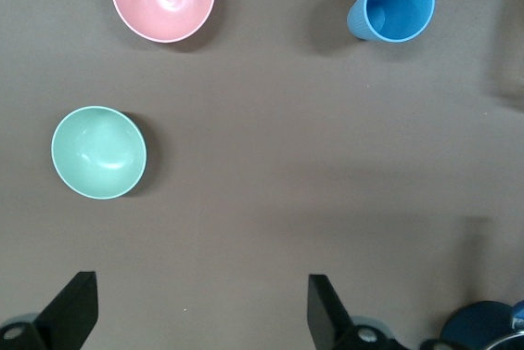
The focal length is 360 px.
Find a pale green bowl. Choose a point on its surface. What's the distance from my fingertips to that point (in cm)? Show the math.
Where the fingertips would meet: at (205, 281), depth ≈ 16.4 cm
Pale green bowl: at (97, 153), depth ≈ 55.4 cm
Forward = object depth − fingertip depth = 55.4 − 16.4 = 39.0 cm
Right of the fingertips ≈ -19.3 cm
Down from the fingertips ≈ -5.6 cm
Distance = √(forward² + right² + down²) = √(39.0² + (-19.3)² + (-5.6)²) = 43.9 cm
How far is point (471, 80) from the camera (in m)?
0.53
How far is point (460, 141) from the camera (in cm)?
55.1
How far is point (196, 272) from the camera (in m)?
0.60
